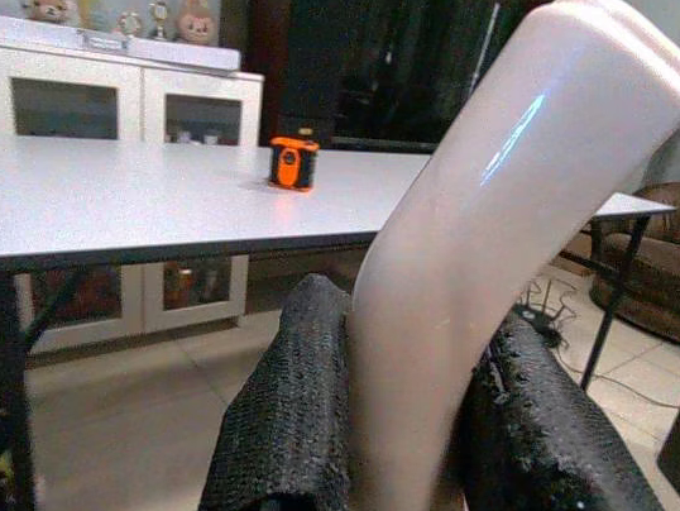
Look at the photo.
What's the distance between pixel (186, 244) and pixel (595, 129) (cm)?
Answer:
55.2 centimetres
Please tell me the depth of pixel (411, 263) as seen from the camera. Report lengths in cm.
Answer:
It's about 6.8 centimetres away.
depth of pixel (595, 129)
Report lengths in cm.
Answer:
It's roughly 6.3 centimetres from the lens.
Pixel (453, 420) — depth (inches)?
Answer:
About 2.8 inches from the camera.
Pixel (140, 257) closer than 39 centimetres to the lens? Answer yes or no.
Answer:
No
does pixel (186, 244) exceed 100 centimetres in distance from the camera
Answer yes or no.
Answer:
No
